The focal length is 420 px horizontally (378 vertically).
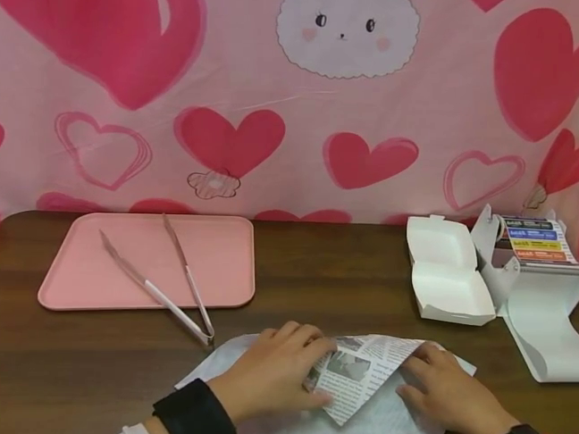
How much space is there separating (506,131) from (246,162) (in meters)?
0.420

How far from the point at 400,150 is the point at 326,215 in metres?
0.221

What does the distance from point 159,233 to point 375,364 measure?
1.359ft

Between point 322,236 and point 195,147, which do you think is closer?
point 195,147

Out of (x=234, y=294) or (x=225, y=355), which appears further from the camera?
(x=234, y=294)

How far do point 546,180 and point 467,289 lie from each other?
1.097 feet

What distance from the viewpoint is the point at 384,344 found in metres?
0.554

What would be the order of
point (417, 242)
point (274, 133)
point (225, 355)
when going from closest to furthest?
point (225, 355) < point (274, 133) < point (417, 242)

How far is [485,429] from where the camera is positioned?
1.400 ft

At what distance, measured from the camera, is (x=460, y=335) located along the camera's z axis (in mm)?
637

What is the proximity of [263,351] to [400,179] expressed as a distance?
0.404 meters

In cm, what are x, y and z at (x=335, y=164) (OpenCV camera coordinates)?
(7.7, -9.6, 68.6)

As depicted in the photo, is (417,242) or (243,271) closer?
(243,271)

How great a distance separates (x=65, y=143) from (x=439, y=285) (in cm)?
63.7

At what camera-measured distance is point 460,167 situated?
2.296ft

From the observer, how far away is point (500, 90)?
23.09 inches

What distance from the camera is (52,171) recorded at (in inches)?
26.80

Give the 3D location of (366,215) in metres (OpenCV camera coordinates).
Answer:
(0.153, -0.003, 0.822)

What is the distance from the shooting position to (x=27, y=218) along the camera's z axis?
76.8cm

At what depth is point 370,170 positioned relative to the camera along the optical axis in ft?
2.300

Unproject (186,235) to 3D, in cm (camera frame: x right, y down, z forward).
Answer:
(-17.4, 3.5, 71.6)

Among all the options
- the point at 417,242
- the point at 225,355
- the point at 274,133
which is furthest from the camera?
the point at 417,242

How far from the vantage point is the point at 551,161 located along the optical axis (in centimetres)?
78.9
